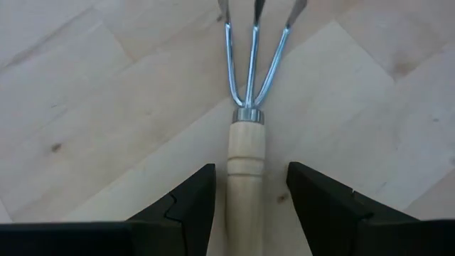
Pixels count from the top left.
**Please report the left/right offset of the wooden handle at [246, 163] from the gripper.**
0.003 m left.

**For the gripper to line up with the wooden handle at [246, 163], what vertical move in the tool frame is needed?**
0.009 m up.

